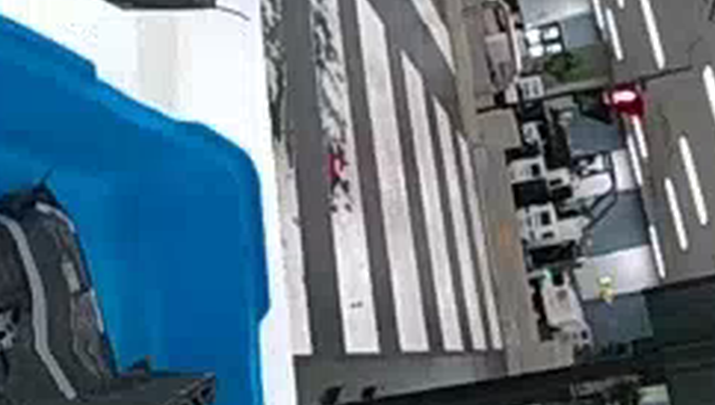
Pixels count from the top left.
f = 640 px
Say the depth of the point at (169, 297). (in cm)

46.5

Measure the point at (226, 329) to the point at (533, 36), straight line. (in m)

8.028

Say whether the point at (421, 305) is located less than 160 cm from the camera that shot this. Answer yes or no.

no

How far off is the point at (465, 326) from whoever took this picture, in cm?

485.2

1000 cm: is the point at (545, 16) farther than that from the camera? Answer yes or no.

no

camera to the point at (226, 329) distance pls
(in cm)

45.6

